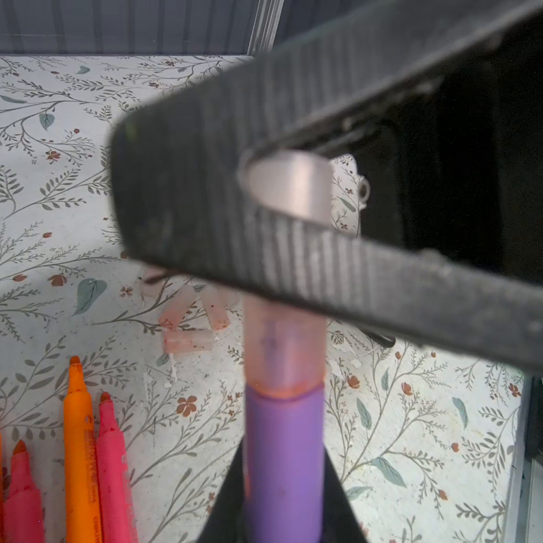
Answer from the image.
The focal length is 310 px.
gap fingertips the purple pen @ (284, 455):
5.2 centimetres
